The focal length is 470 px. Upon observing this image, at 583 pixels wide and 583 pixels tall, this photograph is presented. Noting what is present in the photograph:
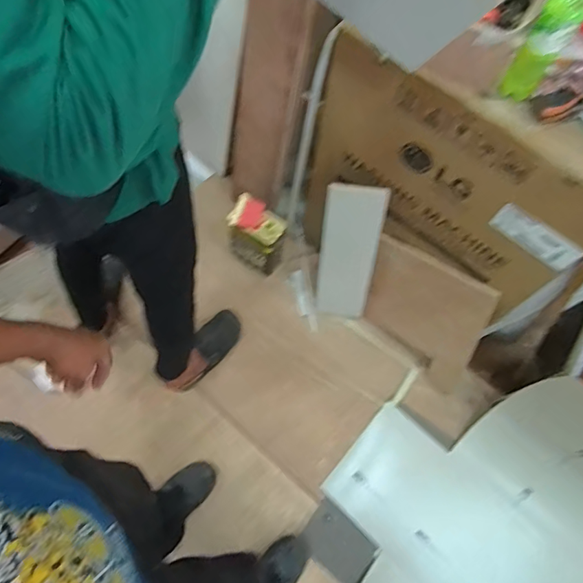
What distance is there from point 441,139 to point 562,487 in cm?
103.9

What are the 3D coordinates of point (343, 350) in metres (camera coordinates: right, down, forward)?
(0.169, 0.190, 1.533)

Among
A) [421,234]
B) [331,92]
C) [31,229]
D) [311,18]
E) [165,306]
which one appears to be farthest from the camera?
[165,306]

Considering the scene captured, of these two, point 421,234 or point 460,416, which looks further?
point 460,416

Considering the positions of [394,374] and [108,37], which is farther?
[394,374]

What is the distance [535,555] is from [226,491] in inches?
34.06

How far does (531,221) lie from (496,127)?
221 mm

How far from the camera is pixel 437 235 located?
1.192m

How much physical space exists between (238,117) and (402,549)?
4.641 feet

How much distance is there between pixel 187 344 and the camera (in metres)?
1.340

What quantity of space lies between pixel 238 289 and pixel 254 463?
0.554 metres

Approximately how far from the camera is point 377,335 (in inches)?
60.46

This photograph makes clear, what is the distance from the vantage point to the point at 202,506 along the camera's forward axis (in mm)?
1336

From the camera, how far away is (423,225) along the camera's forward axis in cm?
119.5

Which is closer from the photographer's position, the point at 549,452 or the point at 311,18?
the point at 311,18

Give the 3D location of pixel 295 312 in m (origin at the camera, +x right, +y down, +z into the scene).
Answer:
(0.015, 0.070, 1.581)

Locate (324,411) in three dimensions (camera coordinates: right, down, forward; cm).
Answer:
(10.1, 37.0, 146.1)

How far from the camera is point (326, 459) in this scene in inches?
55.05

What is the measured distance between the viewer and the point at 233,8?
1.329 metres

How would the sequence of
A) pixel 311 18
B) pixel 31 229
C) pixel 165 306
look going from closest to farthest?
pixel 31 229 → pixel 311 18 → pixel 165 306

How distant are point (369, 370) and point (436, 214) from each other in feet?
1.893

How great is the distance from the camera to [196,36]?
13.34 inches

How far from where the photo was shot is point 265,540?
1297 mm
